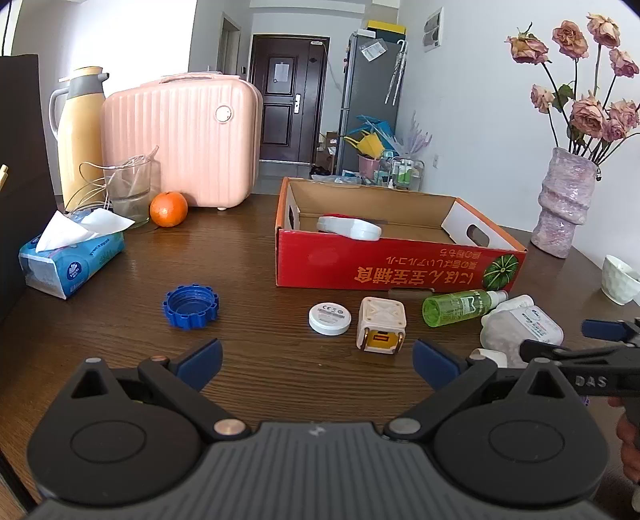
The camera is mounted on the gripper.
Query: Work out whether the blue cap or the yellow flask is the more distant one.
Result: the yellow flask
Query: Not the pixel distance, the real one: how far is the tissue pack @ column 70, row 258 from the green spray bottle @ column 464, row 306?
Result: 17.4 inches
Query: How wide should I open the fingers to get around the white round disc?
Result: 1.6 inches
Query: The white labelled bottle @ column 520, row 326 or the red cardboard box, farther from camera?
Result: the red cardboard box
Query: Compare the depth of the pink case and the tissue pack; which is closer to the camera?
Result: the tissue pack
